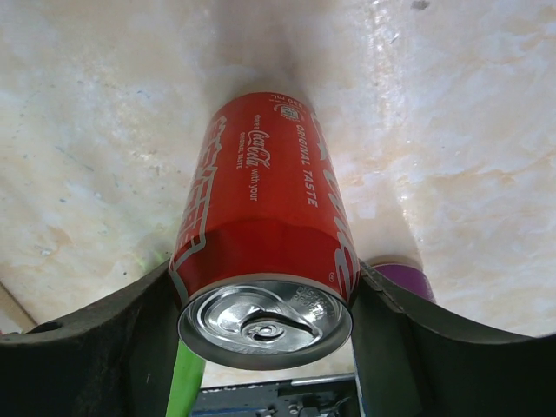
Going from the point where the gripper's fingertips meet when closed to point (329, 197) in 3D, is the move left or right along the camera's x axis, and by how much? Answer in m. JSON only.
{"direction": "right", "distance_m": 0.023}

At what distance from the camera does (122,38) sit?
0.526ft

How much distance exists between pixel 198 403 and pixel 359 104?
44.1 centimetres

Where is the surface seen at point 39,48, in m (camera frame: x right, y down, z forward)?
(-0.116, -0.079, 0.163)

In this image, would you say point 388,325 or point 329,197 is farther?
point 329,197

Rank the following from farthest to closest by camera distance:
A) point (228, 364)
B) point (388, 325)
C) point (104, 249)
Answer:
point (104, 249)
point (228, 364)
point (388, 325)

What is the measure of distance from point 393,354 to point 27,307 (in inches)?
13.78

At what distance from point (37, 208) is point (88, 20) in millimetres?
139

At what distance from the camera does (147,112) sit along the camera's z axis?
0.185 metres

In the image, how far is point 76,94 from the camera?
0.586 ft

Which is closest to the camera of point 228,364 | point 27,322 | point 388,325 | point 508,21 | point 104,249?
point 388,325

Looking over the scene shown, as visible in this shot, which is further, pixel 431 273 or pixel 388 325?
pixel 431 273

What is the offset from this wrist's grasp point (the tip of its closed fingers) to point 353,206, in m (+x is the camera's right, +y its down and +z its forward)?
(0.054, -0.024, 0.077)

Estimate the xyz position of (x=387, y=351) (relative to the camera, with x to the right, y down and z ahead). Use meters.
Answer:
(0.029, 0.037, 0.089)

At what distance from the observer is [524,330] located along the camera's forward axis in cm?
32.4

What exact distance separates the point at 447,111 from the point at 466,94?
1.2cm

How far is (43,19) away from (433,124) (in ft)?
0.658

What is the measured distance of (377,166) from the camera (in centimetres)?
20.6

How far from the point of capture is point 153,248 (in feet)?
0.842

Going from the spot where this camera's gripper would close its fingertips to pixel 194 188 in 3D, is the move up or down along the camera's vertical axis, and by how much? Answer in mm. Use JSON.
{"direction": "up", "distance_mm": 29}

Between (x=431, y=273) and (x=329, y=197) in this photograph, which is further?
(x=431, y=273)

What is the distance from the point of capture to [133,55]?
16.5 centimetres

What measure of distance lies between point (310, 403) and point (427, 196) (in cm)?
34.4

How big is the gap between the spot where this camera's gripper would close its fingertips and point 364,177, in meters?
0.094

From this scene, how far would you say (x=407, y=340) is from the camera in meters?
0.076

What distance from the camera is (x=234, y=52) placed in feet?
0.537

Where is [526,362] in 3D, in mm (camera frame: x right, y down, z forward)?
(33, 20, 45)
